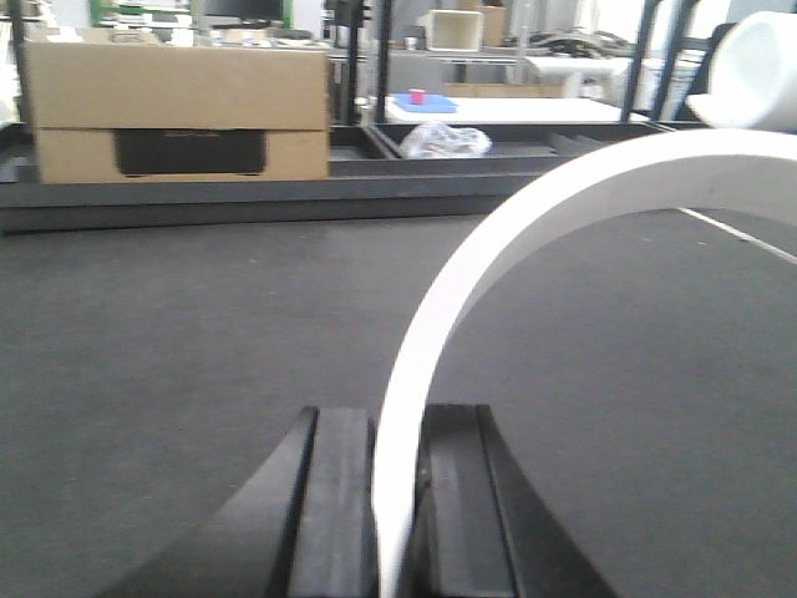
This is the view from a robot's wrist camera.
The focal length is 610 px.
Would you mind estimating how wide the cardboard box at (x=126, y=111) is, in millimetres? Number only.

225

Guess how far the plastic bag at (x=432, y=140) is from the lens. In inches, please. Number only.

54.9

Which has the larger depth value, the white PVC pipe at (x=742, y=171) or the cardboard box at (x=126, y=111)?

cardboard box

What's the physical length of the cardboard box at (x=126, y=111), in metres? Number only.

0.469

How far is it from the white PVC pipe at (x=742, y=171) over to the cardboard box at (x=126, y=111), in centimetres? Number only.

104.4

